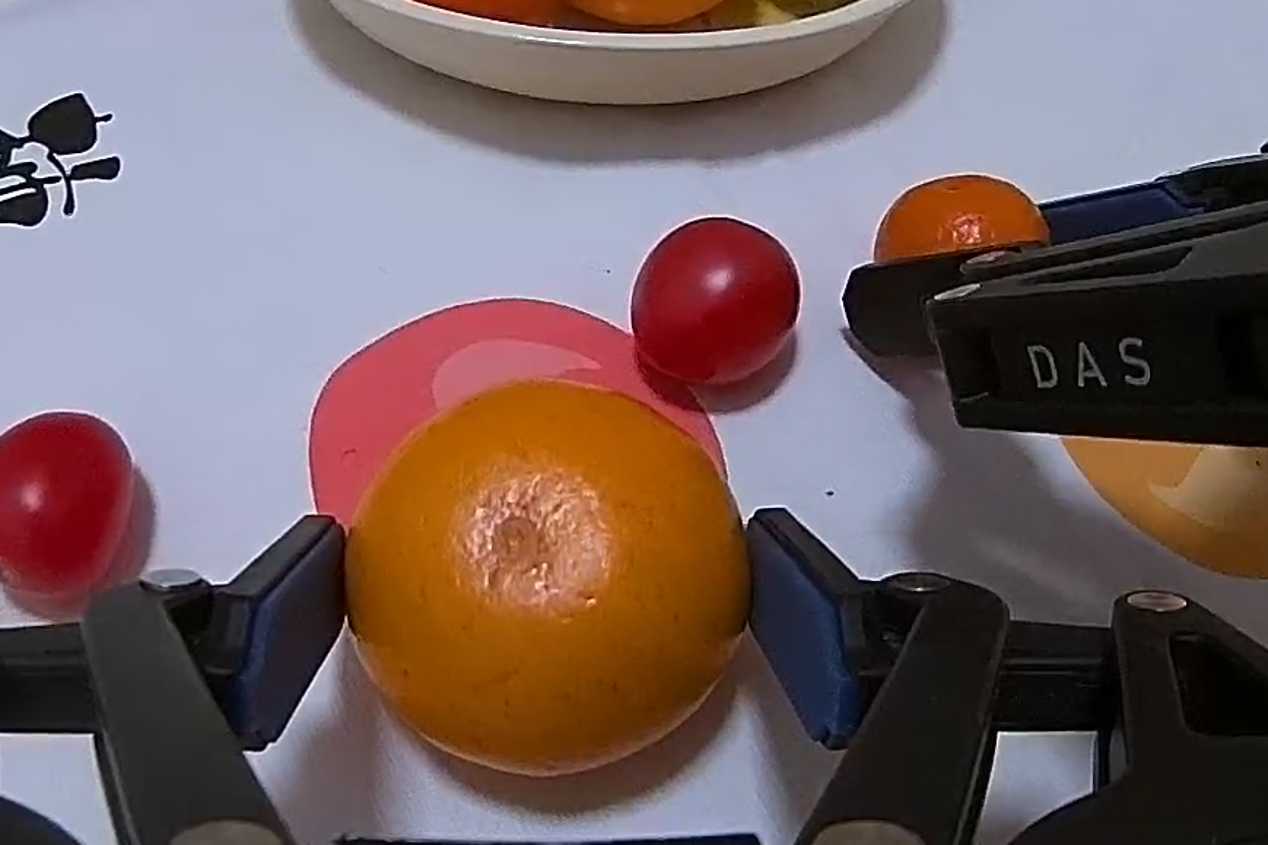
width across the large orange seen at (549, 558) (centimeters) = 5
